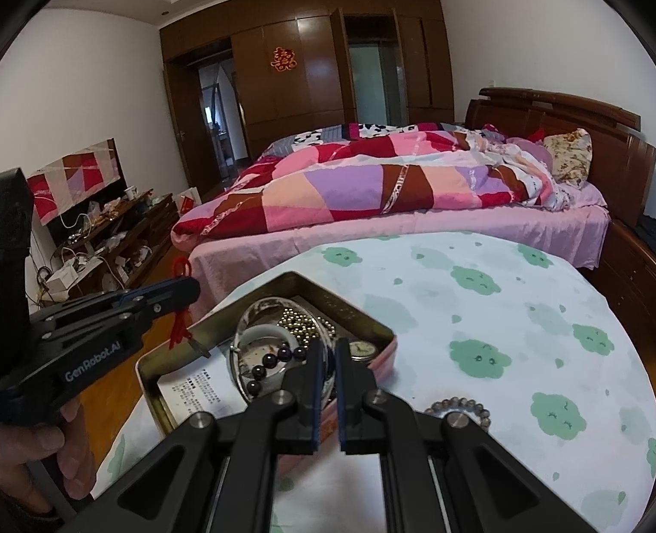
Question: what depth is the watch at [361, 351] at
Round it. Don't use digits.
Answer: Twenty-two centimetres

Question: The open tin at [376, 330]: less than 30 centimetres from camera? Return a boolean.
Answer: True

Question: What is the range offset of the printed leaflet at [192, 390] behind the spot at pixel [262, 404]? Round it. Don't use digits.
Answer: Fourteen centimetres

Question: Which of the round table at [505, 321] or the bed at [376, 192] is the shorter distance from the camera?
Answer: The round table

Question: I want to know how far the open tin at [376, 330] is from the printed leaflet at [192, 390]. Round it. Don't use digits.
Answer: Eighteen centimetres

